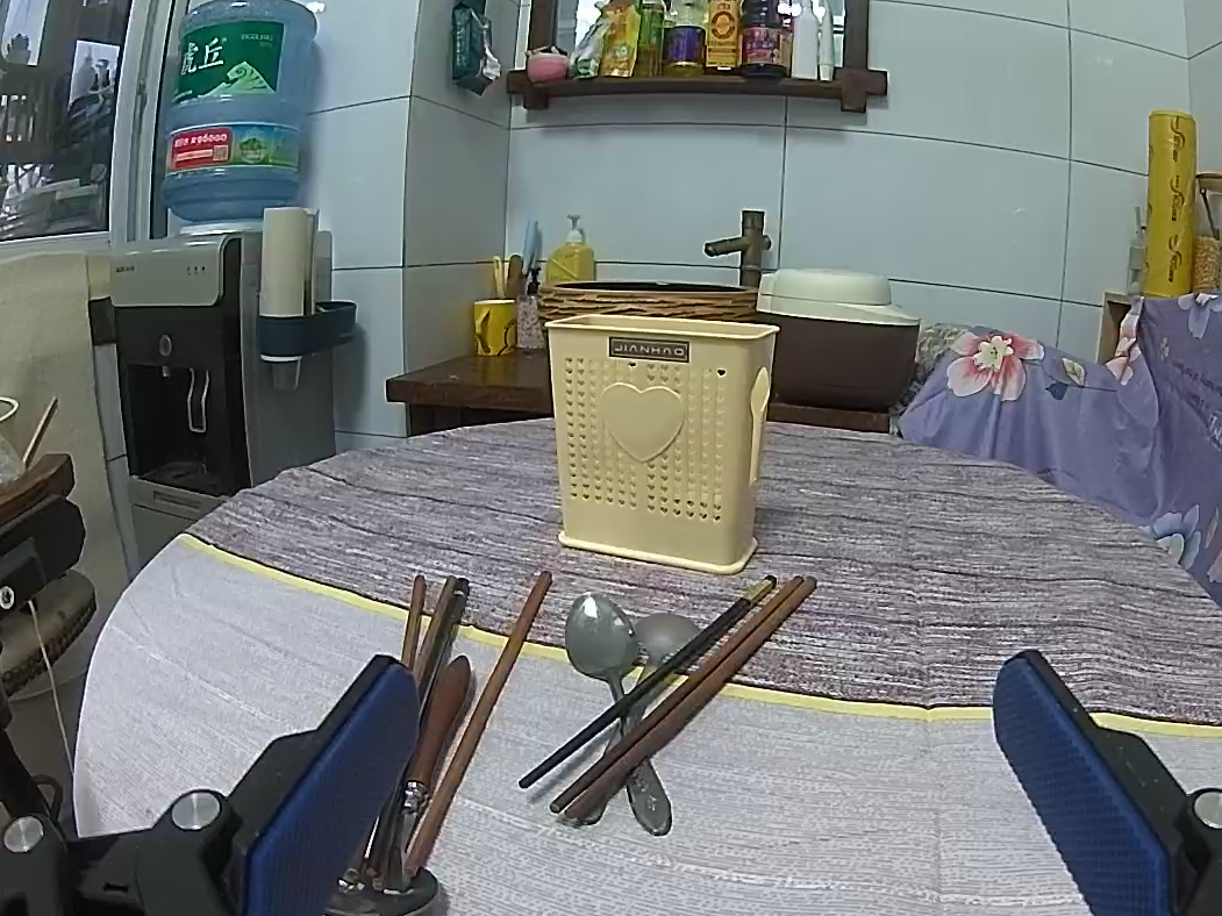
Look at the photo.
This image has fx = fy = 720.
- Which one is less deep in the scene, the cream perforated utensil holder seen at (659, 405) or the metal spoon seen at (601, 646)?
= metal spoon
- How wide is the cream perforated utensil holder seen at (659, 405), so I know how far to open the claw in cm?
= 13.5
